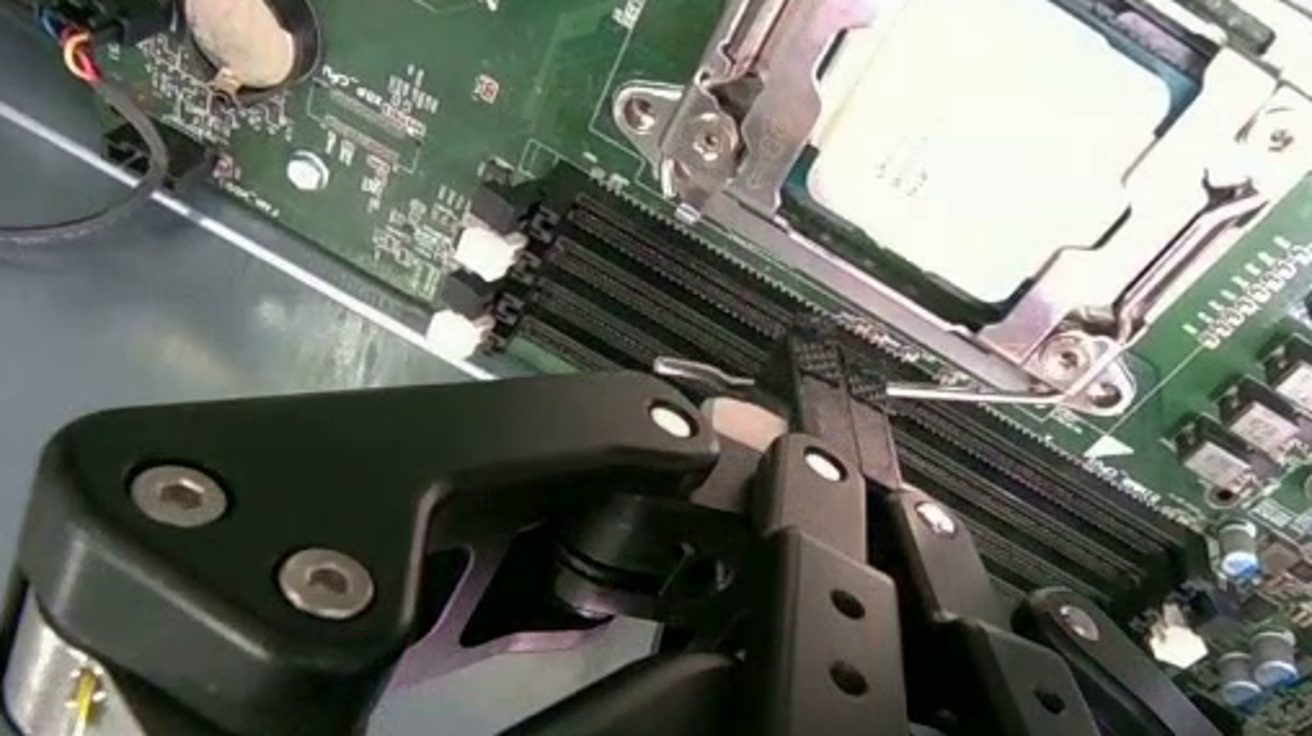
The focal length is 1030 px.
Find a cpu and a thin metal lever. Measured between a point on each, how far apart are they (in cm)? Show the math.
Cpu: at (1000, 107), depth ≈ 14.7 cm
Thin metal lever: at (949, 393), depth ≈ 18.6 cm
Offset in the image plane ≈ 3.9 cm
Depth offset = 18.6 - 14.7 = 3.9 cm
Straight-line distance = sqrt(offset in the image plane^2 + depth offset^2) = sqrt(3.9^2 + 3.9^2) = 5.5 cm
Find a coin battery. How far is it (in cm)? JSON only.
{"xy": [246, 24], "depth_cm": 17.0}
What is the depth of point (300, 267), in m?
0.202
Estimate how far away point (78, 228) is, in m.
0.178
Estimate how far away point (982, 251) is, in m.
0.162
